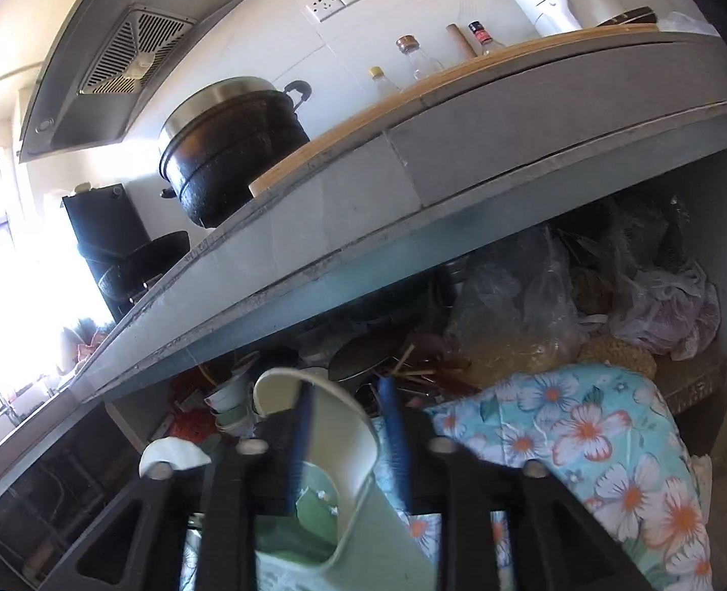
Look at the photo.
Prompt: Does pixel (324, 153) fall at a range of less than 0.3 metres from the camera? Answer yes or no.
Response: Yes

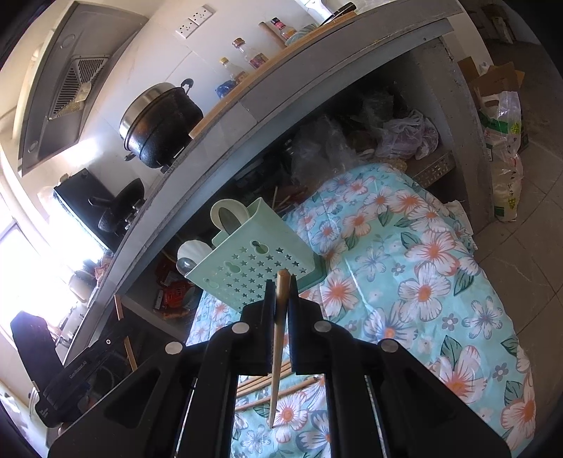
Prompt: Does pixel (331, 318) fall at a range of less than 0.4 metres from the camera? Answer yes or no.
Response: Yes

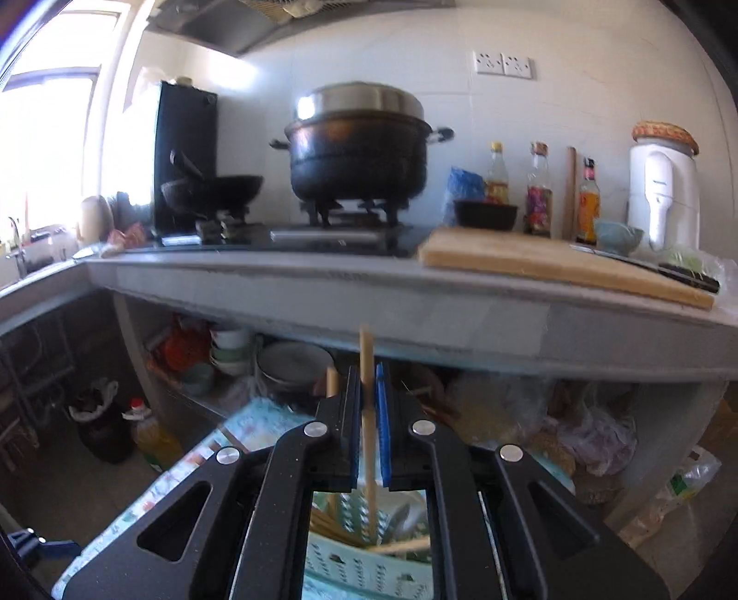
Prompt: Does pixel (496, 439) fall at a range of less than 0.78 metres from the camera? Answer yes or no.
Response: Yes

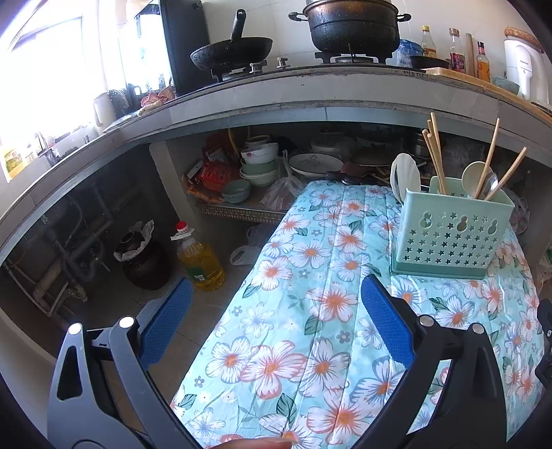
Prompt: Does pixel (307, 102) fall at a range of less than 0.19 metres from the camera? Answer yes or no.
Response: No

